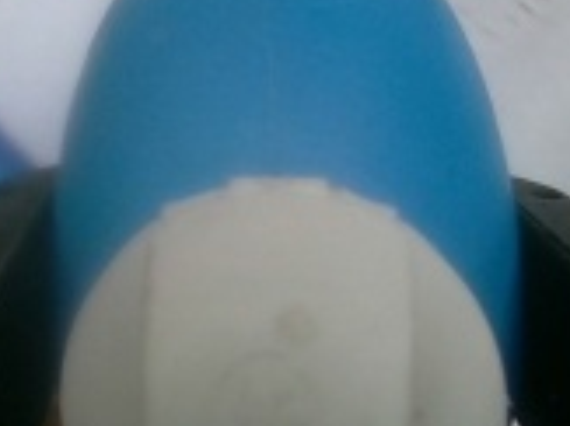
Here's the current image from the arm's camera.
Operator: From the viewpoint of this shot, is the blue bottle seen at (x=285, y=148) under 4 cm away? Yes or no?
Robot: no
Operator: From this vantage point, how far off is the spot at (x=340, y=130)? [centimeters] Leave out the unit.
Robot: 7.2
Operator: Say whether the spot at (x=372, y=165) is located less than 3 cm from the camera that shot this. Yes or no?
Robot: no
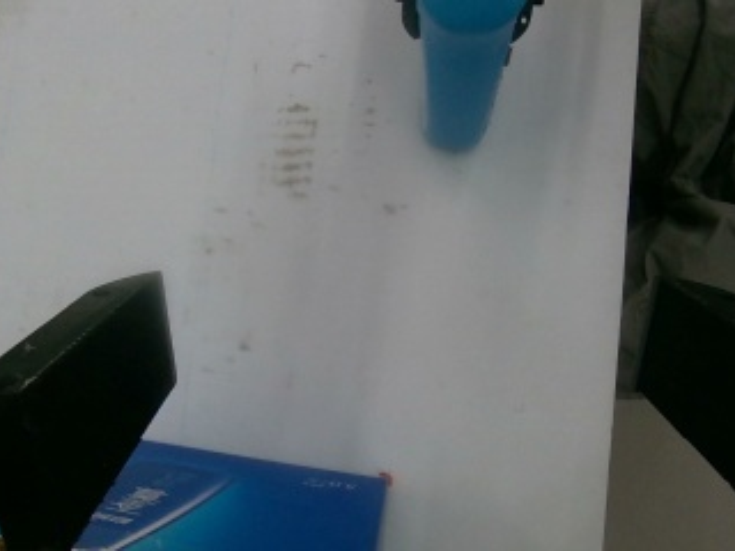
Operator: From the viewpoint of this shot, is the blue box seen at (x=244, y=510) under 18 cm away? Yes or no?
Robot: no
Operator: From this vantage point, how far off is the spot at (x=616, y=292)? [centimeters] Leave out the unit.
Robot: 34.1
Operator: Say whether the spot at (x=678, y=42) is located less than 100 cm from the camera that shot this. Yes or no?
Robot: yes
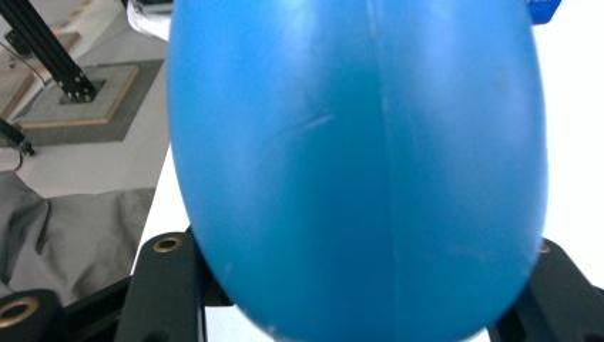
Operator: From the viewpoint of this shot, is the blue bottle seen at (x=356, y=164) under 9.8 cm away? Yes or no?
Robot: yes
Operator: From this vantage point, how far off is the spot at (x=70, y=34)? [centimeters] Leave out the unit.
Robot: 187.8
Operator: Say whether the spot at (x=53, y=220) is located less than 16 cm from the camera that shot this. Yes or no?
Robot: no
